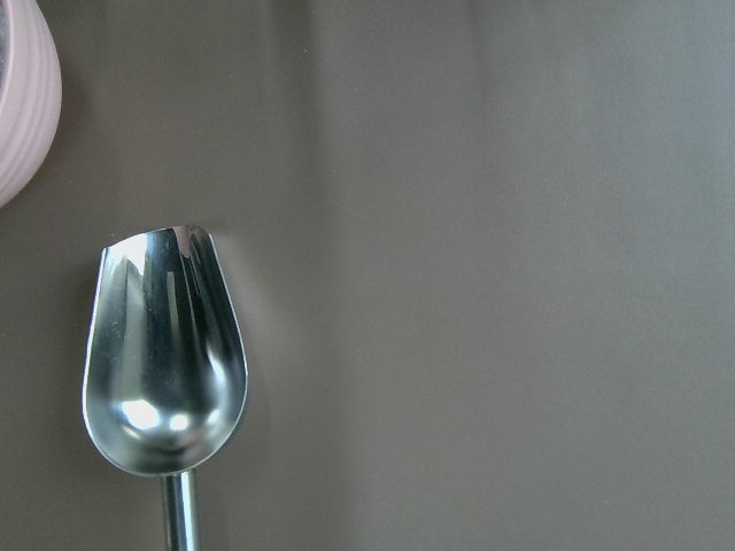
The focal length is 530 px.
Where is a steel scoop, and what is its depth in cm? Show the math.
Location: (165, 369)
Opposite edges: (83, 382), (247, 393)
Apparent span = sqrt((247 - 83)^2 + (393 - 382)^2) = 164 px
Real span ≈ 9.8 cm
Distance from the camera = focal length * real span / apparent span = 530 * 9.8 / 164 = 31.7 cm
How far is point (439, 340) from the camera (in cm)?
33.2
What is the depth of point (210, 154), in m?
0.343
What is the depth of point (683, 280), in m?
0.324
